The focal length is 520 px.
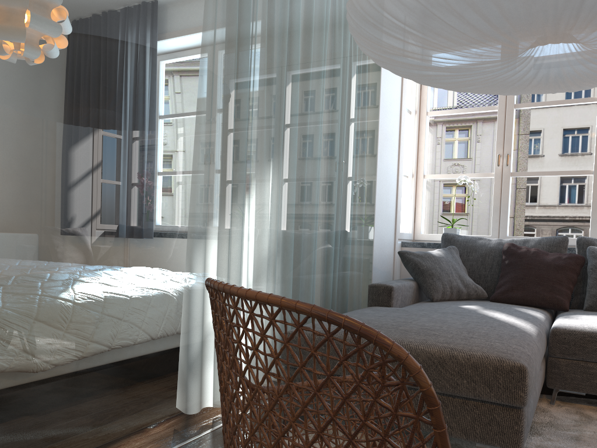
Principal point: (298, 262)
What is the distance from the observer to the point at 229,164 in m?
2.12

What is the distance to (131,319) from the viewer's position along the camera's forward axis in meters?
1.70

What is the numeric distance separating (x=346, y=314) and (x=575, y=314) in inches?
53.7

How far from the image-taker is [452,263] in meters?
3.41

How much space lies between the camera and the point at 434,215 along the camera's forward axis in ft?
202

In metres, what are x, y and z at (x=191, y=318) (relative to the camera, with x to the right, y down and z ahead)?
(-0.41, 0.21, 1.96)

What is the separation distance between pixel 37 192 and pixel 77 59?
41cm

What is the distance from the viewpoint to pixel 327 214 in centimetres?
294

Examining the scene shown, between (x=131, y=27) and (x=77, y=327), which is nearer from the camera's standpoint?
(x=77, y=327)

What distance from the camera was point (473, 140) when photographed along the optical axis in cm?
5865

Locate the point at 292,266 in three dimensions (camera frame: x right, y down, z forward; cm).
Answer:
(-3, 2, 262)

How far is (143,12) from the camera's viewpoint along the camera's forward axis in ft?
5.49

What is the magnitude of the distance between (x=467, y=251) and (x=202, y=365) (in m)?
2.24

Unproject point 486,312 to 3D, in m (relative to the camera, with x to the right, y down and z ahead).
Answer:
(1.00, 0.26, 2.76)

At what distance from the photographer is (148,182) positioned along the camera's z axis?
173 centimetres

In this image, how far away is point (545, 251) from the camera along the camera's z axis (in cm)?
333

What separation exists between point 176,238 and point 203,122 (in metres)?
0.46

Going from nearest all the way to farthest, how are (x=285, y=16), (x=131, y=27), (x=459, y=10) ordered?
(x=459, y=10)
(x=131, y=27)
(x=285, y=16)

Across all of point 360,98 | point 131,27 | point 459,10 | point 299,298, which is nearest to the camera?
point 459,10

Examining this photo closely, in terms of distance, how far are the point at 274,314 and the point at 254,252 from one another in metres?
1.63

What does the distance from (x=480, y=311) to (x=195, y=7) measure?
201cm

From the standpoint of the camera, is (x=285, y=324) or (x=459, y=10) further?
(x=459, y=10)

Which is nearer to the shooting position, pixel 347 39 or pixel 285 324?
pixel 285 324
